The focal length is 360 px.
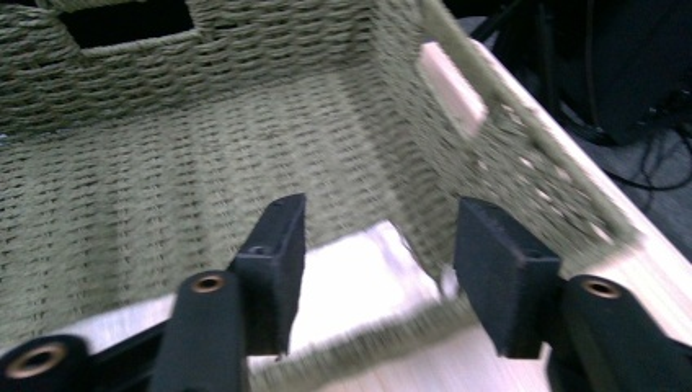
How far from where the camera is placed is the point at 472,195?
0.766 ft

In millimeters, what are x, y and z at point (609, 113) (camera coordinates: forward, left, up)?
(1086, -815, 254)

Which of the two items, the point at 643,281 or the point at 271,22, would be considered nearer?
the point at 643,281

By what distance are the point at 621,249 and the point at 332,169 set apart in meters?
0.20

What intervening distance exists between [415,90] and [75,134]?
11.52 inches

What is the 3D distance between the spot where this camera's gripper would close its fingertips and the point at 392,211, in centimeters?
15.8

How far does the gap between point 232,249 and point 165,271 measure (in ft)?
0.15

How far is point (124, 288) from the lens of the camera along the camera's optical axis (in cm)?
23.9

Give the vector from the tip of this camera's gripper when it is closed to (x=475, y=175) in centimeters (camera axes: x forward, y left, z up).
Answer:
(11.0, -7.3, 1.9)

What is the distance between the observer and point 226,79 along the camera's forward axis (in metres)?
0.32

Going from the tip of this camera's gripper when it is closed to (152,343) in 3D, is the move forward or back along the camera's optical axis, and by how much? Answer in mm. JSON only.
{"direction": "back", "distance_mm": 48}

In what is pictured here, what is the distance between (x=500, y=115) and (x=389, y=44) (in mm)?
145

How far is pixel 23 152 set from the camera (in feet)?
0.97

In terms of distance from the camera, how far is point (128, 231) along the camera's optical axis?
10.29 inches

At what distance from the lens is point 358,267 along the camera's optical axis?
245 millimetres

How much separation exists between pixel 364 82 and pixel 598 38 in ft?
3.35

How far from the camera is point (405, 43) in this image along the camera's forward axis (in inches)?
10.37

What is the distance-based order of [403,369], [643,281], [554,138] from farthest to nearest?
[643,281], [403,369], [554,138]

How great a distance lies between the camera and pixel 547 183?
16.5 centimetres

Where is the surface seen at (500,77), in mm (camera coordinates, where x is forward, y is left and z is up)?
(180, -79, 60)

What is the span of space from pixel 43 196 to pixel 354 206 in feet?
0.80

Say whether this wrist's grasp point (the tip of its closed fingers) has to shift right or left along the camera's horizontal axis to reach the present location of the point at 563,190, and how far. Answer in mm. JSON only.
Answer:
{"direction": "right", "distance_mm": 89}

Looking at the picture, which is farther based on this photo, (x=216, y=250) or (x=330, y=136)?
(x=330, y=136)

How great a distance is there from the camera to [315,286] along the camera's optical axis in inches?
9.36

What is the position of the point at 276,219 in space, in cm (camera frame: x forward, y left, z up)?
(8.7, 1.7, -0.6)

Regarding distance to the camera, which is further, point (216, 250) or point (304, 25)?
point (304, 25)

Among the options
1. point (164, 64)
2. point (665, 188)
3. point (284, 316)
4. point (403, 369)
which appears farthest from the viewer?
point (665, 188)
